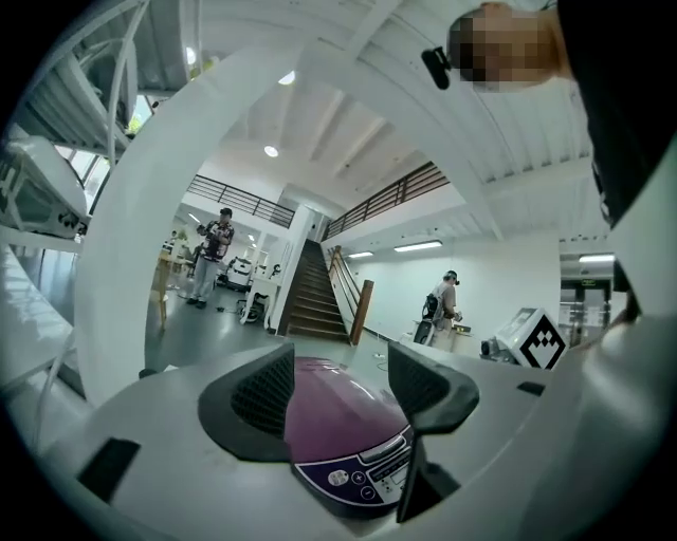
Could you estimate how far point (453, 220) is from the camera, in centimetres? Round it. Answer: The distance from the camera to point (453, 220) is 247 centimetres.
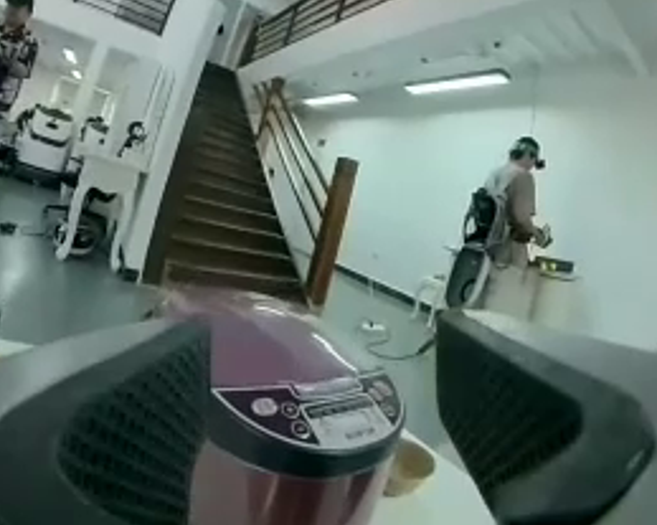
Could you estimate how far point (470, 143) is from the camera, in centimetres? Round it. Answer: The distance from the camera to point (470, 143) is 367 centimetres.
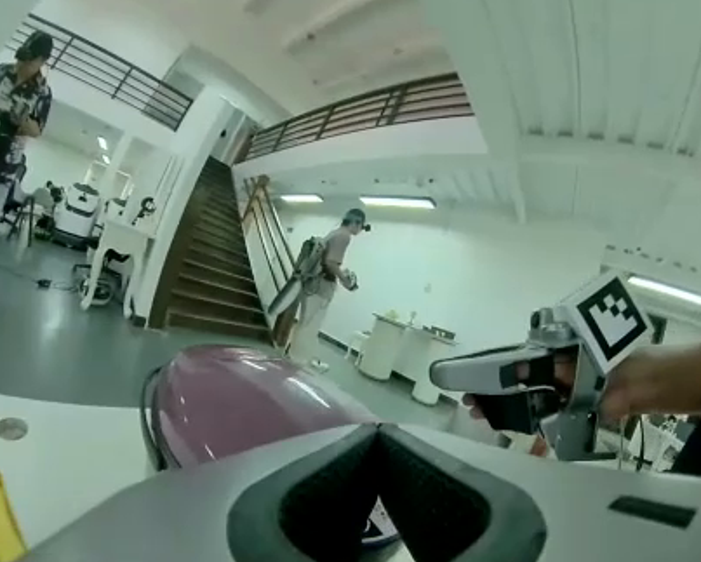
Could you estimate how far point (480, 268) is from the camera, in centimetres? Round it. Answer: The distance from the camera to point (480, 268) is 303 centimetres.
